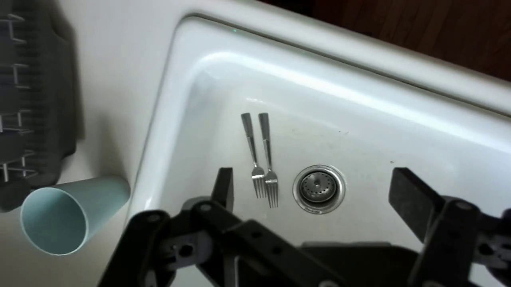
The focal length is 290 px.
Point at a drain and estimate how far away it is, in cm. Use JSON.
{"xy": [318, 185], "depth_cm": 66.0}
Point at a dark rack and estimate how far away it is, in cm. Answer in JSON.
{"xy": [44, 99], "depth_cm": 43.9}
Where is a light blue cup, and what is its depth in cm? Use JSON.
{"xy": [102, 195], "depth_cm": 41.0}
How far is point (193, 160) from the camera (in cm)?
58.6
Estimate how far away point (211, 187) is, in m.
0.667
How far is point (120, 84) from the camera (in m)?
0.458
